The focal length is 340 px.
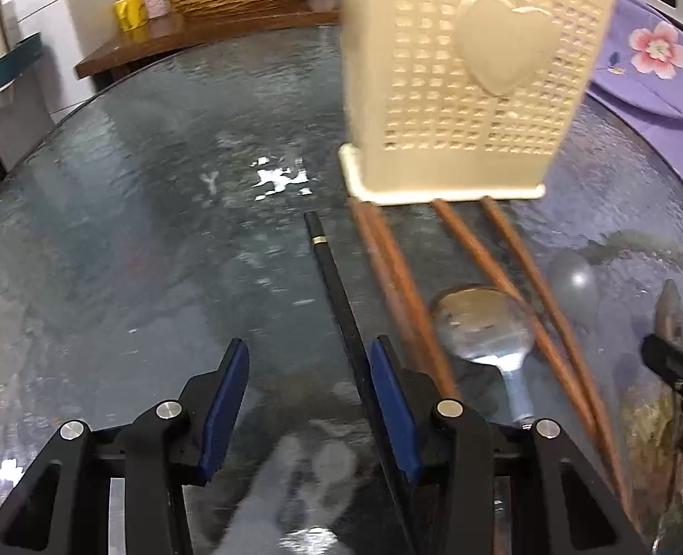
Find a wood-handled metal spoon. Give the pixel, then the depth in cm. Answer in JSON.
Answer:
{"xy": [481, 327], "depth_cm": 13.7}

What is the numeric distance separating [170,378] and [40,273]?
13.0 cm

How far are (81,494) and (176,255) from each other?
0.14m

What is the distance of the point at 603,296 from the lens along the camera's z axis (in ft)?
0.52

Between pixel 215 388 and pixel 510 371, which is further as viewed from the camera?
pixel 510 371

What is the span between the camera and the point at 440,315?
14.5 cm

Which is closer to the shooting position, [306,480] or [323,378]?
[306,480]

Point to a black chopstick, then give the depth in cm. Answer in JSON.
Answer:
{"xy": [337, 294], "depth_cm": 15.5}

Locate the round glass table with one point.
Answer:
(145, 227)

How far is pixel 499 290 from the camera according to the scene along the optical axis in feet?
0.50

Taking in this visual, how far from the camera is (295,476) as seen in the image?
11.1 centimetres

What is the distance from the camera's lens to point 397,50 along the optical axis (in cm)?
11.7

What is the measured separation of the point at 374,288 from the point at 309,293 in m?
0.03

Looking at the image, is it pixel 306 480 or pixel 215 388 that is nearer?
pixel 215 388

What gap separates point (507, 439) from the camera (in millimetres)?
72

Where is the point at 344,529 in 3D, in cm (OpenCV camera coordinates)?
(0.3, 9.2, 9.9)

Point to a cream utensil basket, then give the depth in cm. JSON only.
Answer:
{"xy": [470, 67], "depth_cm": 12.3}

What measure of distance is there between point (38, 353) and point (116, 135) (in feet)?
0.72

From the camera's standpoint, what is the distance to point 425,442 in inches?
2.79

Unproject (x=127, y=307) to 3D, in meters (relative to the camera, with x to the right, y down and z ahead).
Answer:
(-0.107, 0.017, 0.148)

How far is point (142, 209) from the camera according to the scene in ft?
0.62
